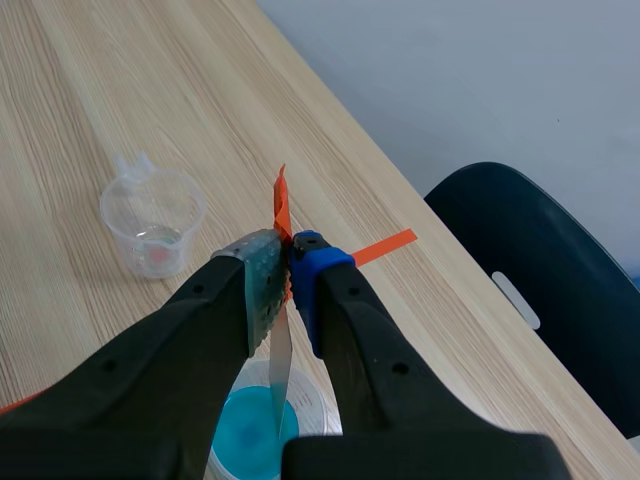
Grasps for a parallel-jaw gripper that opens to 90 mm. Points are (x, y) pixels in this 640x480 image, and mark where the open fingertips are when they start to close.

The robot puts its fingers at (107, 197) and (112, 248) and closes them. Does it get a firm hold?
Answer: No

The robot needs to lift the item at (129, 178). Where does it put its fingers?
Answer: [[179, 212], [212, 211]]

